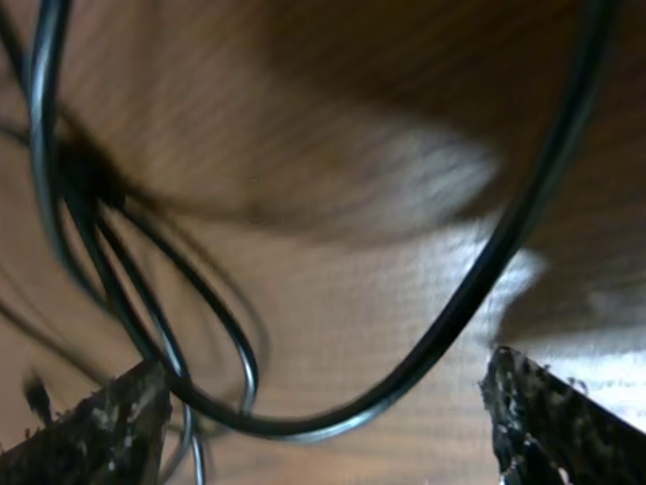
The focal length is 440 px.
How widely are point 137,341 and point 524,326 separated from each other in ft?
0.439

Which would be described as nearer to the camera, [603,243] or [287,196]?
[603,243]

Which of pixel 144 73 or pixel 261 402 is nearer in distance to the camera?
pixel 144 73

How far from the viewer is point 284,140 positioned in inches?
3.99

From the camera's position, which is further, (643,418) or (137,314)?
(137,314)

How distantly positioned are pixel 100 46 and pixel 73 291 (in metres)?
0.112

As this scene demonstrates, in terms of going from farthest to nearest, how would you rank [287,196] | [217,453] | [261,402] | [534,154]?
[217,453], [261,402], [287,196], [534,154]

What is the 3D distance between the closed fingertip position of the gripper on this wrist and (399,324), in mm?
31

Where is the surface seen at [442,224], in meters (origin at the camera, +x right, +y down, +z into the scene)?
(0.025, -0.004, 0.094)

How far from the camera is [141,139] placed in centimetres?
12.2

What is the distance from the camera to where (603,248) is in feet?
0.268

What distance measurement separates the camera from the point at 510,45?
0.239 ft

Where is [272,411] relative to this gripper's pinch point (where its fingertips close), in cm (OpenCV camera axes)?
(-1.7, 2.7, 6.4)

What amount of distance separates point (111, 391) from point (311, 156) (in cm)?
6.2

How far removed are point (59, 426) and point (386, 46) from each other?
84 millimetres

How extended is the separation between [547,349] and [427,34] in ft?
0.232

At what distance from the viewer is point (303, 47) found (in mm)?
89

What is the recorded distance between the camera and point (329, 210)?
0.105m

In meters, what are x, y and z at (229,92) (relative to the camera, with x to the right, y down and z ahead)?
(-0.022, -0.035, 0.101)

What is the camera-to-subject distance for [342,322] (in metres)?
0.121

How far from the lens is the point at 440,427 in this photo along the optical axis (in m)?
0.124

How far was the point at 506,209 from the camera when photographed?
3.39 inches

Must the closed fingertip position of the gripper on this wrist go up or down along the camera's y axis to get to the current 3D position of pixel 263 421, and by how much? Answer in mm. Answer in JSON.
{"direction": "down", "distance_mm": 32}

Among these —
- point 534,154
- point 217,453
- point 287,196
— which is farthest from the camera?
point 217,453

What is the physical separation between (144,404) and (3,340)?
22.5 cm

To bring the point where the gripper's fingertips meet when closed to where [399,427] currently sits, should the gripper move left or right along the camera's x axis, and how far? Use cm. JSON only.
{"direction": "right", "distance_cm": 2.5}

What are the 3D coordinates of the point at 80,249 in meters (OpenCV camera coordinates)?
(-0.092, 0.003, 0.164)
